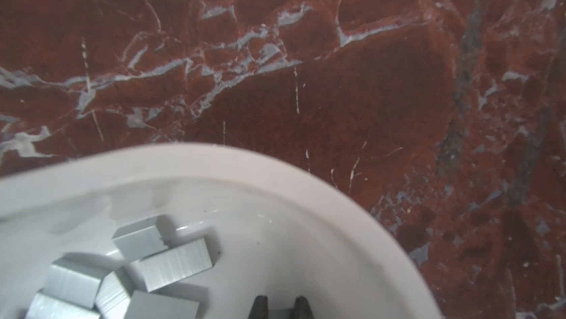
### Does the staples fall inside the right half of the frame?
no

### For someone looking through this camera's viewfinder, is the staples on their left or right?
left

